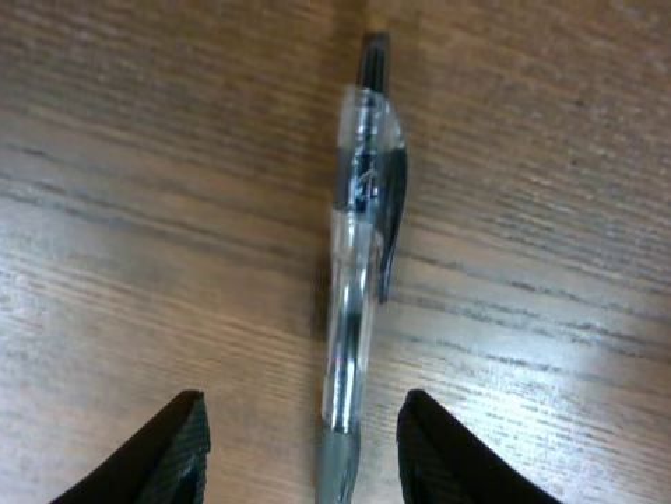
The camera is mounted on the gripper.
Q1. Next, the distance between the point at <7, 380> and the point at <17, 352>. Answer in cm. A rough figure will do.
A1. 1 cm

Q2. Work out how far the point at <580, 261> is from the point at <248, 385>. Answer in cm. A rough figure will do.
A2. 9 cm

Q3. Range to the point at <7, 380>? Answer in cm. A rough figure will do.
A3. 12 cm

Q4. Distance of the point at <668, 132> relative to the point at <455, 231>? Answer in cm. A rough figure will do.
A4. 5 cm

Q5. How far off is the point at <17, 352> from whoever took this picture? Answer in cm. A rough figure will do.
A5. 11 cm

